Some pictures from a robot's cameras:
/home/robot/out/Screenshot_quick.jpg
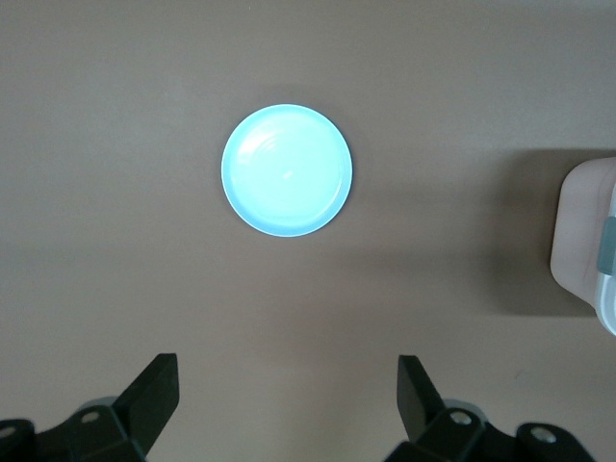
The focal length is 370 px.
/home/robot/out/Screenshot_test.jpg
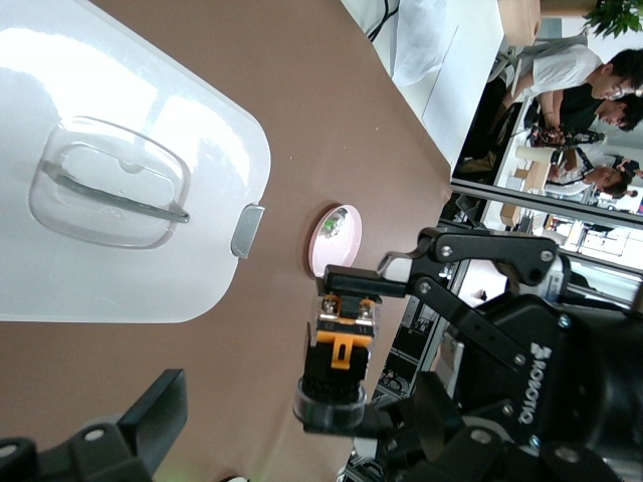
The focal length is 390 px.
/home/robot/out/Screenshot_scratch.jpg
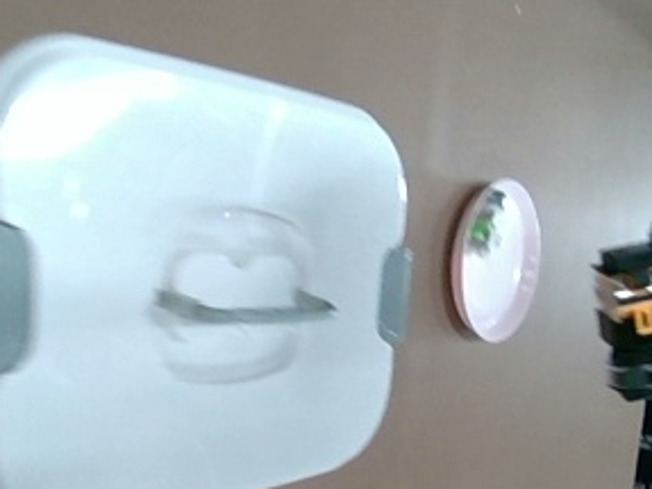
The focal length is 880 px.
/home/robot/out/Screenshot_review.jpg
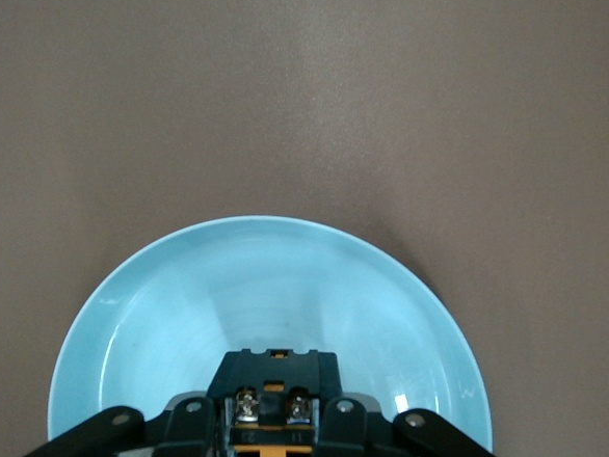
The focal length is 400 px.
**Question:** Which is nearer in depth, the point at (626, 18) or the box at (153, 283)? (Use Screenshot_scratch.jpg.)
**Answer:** The box at (153, 283).

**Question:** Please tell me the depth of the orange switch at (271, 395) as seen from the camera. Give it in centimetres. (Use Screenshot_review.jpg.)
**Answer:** Roughly 12.4 cm.

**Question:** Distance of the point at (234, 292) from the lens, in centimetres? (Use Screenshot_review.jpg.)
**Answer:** Roughly 17.6 cm.

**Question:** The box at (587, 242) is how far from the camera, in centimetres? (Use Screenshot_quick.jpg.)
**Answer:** Roughly 46.5 cm.

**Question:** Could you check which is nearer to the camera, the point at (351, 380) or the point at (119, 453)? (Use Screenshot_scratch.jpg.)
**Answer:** The point at (119, 453).

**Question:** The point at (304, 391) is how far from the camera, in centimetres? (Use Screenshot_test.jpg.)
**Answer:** Roughly 18.1 cm.

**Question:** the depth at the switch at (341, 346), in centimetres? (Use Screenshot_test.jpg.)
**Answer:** Roughly 17.7 cm.

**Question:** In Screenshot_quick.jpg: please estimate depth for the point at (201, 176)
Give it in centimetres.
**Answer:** Roughly 55.0 cm.

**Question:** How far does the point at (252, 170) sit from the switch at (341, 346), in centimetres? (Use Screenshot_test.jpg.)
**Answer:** Roughly 28.6 cm.

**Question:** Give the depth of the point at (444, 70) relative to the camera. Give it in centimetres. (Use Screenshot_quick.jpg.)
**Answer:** Roughly 51.6 cm.

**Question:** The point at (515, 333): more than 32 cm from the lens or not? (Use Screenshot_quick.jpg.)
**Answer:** Yes.

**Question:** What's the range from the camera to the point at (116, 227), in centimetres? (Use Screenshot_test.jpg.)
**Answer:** Roughly 31.9 cm.

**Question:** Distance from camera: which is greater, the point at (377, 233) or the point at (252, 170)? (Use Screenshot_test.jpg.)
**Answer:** The point at (377, 233).

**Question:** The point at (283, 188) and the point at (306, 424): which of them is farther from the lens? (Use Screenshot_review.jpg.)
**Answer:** The point at (283, 188).

